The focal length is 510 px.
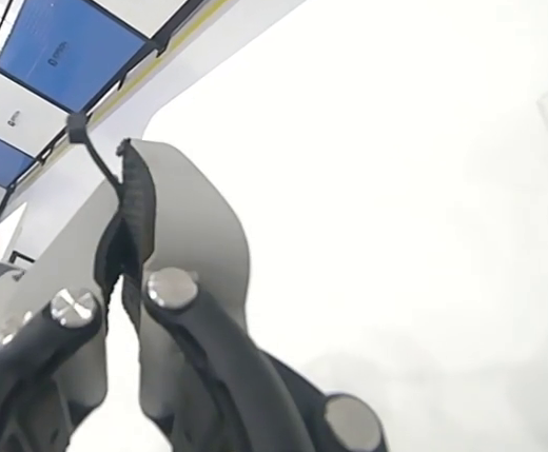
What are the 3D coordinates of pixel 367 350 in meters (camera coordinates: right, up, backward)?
(0.044, -0.061, -0.276)

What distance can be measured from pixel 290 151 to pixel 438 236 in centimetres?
16.0

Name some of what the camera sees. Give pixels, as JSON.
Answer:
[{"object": "zip tie", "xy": [97, 152]}]

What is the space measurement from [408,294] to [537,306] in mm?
56

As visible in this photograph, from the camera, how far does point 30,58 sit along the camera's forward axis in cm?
318.7

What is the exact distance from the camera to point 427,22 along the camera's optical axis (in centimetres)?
35.3

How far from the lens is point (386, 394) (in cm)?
25.8

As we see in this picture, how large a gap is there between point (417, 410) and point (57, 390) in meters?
0.198

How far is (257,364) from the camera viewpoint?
0.079 metres

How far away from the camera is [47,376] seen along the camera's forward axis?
0.074 metres

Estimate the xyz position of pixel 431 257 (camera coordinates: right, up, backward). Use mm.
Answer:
(74, -13, -275)

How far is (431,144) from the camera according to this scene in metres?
0.307

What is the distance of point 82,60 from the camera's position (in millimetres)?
3161

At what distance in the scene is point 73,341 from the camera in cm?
7.6

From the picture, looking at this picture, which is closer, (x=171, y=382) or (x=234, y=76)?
(x=171, y=382)

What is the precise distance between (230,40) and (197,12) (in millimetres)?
684

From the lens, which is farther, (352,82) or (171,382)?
(352,82)

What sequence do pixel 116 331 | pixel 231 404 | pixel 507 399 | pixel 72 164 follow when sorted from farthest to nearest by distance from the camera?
pixel 72 164 > pixel 116 331 > pixel 507 399 > pixel 231 404
